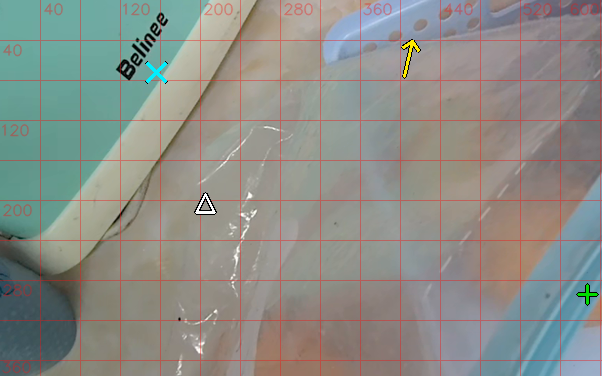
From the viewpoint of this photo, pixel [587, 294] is 7.2 cm away.
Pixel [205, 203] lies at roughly 36.8 cm from the camera.
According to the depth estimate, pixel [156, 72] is 36.8 cm from the camera.
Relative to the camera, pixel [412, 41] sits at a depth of 28.8 cm.
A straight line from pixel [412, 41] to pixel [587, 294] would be 23.5 cm long.
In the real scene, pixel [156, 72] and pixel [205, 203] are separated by 7.9 cm, point to point.
